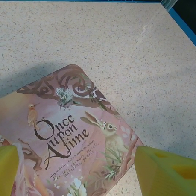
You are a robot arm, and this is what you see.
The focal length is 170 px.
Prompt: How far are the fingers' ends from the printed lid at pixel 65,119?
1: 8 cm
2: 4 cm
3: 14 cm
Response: 3

